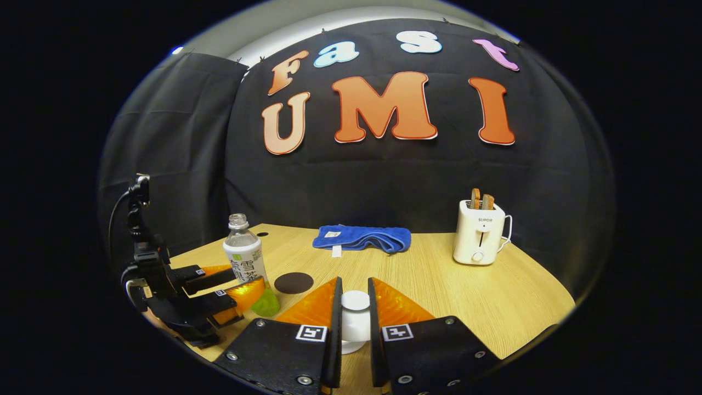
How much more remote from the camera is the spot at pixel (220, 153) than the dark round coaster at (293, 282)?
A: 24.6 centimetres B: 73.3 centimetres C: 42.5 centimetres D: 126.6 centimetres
C
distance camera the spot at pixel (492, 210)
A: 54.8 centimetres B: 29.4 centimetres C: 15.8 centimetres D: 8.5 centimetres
B
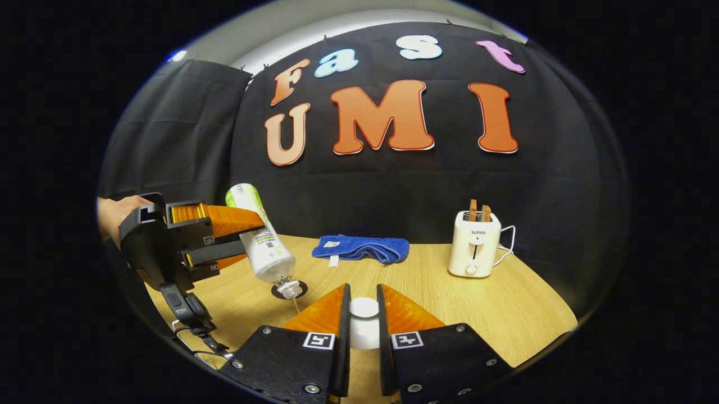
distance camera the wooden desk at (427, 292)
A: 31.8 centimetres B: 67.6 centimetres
A
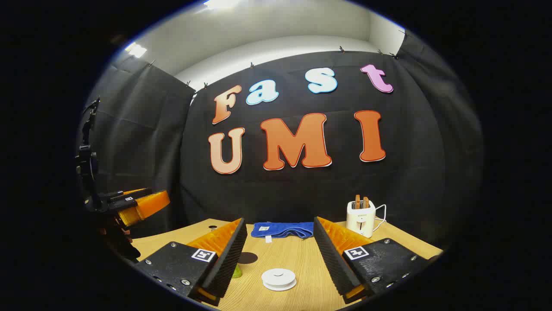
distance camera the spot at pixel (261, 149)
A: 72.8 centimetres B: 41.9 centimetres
A
